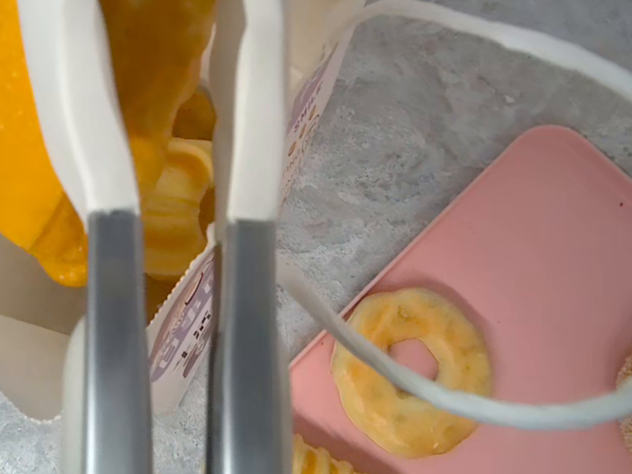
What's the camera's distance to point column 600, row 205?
about 48 centimetres
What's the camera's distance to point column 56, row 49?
about 7 centimetres
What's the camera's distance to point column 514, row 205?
about 47 centimetres
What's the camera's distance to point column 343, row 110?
about 47 centimetres
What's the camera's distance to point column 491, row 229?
about 46 centimetres
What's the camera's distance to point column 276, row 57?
about 8 centimetres
